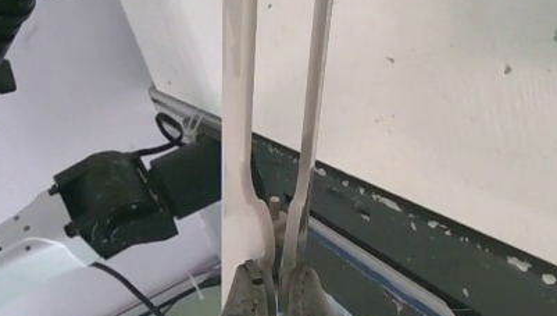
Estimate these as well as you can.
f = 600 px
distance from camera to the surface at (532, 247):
8 inches
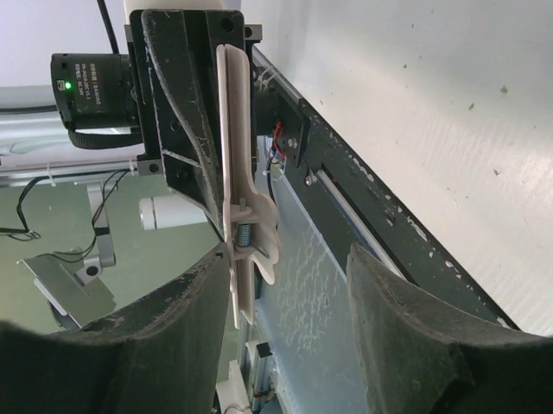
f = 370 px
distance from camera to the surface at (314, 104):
17 inches
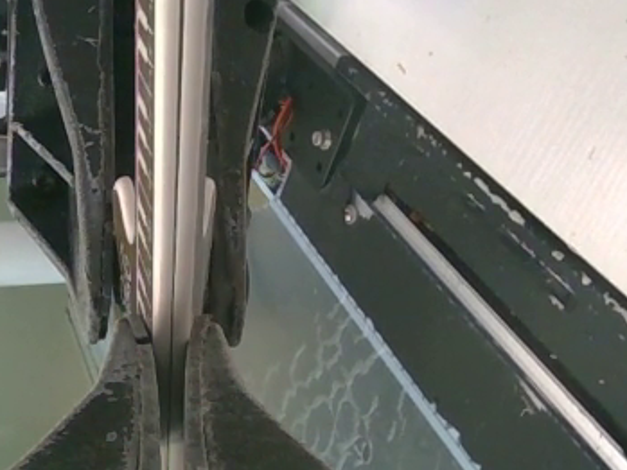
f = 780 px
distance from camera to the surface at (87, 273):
6 inches
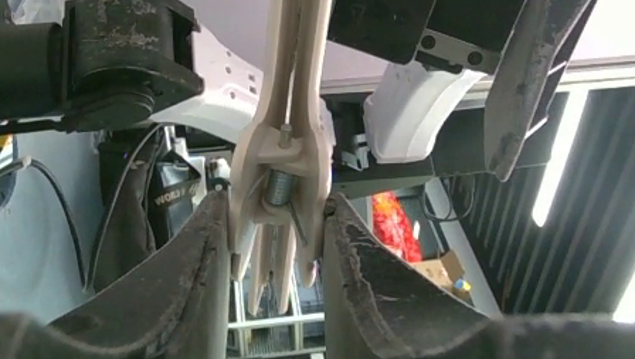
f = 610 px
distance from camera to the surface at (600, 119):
126 inches
